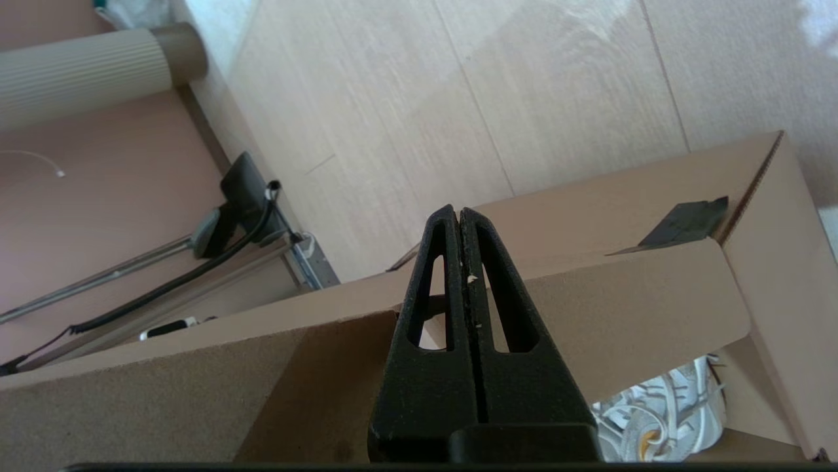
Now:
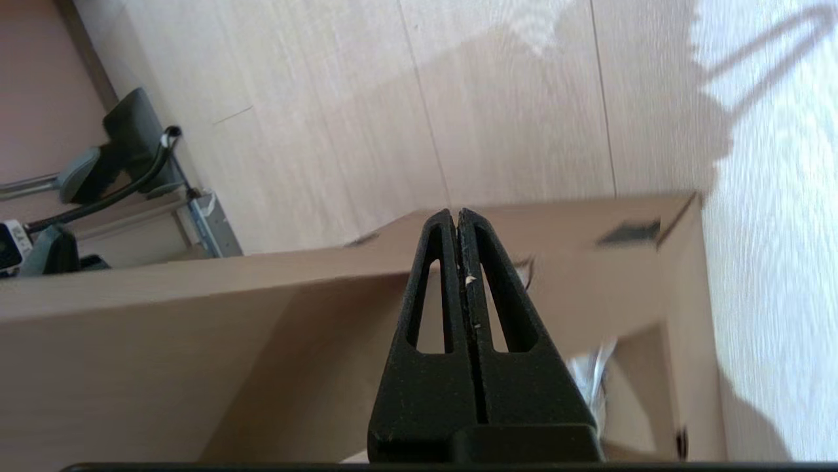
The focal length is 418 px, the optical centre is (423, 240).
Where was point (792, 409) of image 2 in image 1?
out of view
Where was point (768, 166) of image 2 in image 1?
out of view
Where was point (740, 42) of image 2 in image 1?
out of view
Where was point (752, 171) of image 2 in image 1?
out of view
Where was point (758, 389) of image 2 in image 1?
out of view
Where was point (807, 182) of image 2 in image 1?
out of view
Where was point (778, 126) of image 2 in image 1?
out of view
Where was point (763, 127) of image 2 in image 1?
out of view
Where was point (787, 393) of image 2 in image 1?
out of view
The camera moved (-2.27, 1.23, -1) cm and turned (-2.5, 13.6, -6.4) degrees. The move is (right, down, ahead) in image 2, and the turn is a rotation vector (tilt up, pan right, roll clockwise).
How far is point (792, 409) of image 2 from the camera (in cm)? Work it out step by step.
In image 1: out of view, so can't triangulate
Depth ≈ 35.4 cm
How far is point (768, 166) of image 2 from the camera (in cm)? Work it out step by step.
In image 1: out of view, so can't triangulate
Depth ≈ 29.6 cm
